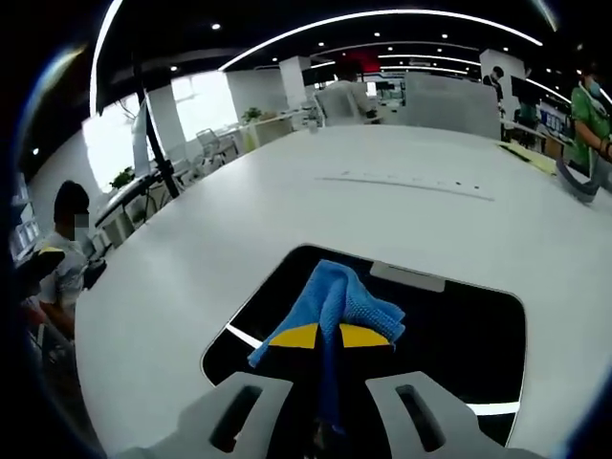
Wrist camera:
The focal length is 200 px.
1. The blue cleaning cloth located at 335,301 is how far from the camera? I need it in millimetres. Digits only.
120
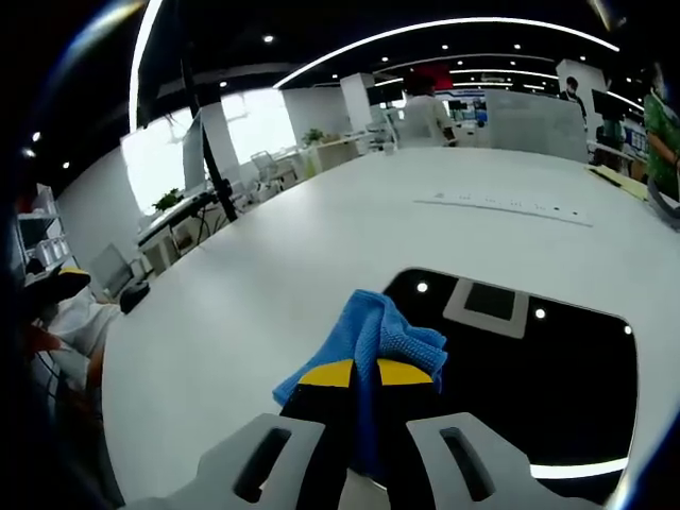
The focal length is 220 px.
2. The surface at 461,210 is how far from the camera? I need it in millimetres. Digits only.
281
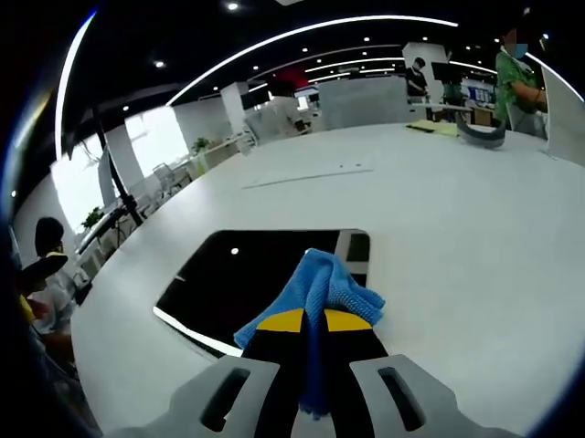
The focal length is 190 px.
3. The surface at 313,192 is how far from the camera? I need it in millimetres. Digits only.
311
